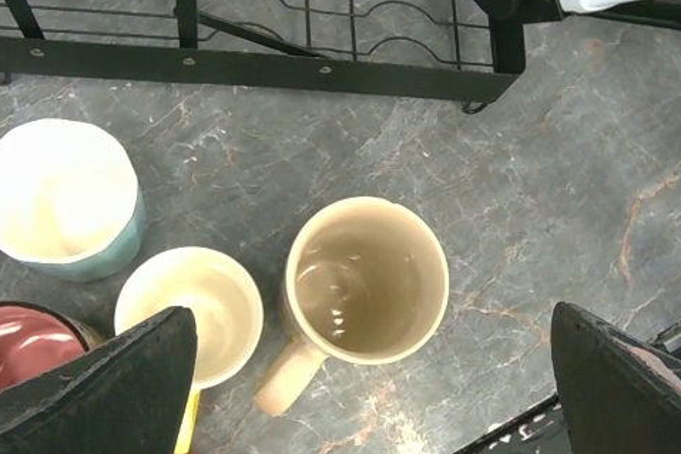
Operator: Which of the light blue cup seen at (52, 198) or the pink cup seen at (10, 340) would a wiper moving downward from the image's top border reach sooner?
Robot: the light blue cup
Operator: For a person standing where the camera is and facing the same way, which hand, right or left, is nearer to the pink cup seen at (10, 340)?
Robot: left
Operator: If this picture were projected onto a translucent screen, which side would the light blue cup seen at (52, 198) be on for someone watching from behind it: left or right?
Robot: right
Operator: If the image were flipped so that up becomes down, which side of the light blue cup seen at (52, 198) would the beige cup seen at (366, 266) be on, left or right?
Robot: right
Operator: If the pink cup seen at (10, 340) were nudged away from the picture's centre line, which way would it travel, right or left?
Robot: left
